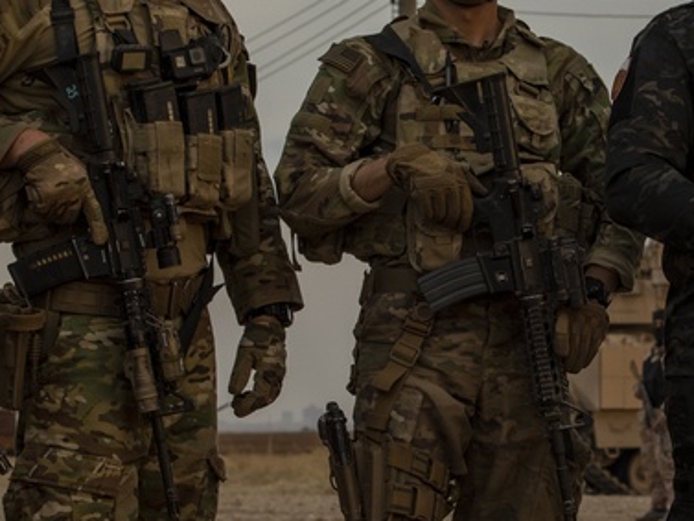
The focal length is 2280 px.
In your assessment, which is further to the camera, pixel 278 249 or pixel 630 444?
pixel 630 444

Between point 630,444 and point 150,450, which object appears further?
point 630,444

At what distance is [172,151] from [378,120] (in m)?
0.57

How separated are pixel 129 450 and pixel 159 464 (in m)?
0.11

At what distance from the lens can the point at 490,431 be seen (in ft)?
19.3

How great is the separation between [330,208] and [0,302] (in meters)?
0.87

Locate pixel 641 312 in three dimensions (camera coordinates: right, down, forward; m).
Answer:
(3.33, 0.58, 25.67)

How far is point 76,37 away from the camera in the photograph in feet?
19.1

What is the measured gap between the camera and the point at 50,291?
5786 millimetres

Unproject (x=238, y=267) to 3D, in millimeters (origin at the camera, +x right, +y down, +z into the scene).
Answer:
(-293, 20, 6188)

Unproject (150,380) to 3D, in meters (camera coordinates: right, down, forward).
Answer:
(-0.49, 0.30, 5.69)

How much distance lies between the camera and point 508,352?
19.5 ft

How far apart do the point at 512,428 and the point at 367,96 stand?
37.5 inches

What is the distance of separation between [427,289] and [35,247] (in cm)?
99

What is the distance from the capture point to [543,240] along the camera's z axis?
19.3 feet

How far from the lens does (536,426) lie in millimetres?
5895

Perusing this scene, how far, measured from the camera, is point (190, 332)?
594 cm

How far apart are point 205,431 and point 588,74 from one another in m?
1.44

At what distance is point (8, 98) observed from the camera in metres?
5.92

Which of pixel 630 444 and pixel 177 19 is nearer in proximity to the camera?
pixel 177 19

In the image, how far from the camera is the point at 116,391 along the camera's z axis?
5731mm
